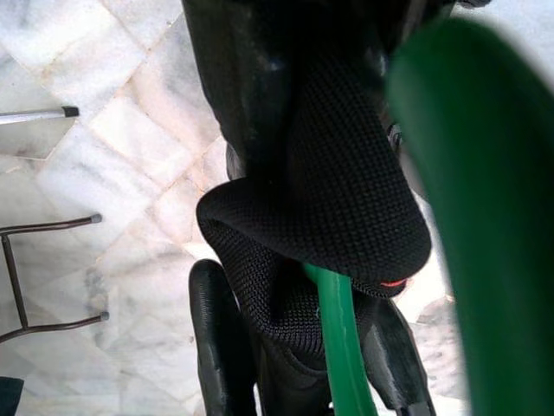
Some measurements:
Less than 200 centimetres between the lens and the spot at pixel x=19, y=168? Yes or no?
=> yes
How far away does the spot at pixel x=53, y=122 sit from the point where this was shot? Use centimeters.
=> 86.9 centimetres
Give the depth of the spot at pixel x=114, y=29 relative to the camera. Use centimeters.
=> 76.4 centimetres
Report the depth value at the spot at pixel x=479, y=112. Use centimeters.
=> 5.4 centimetres
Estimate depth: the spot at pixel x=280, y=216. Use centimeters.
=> 5.9 centimetres
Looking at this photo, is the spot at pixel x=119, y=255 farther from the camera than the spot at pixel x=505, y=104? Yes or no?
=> yes
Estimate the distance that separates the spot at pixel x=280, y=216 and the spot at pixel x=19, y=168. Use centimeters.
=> 114.9 centimetres
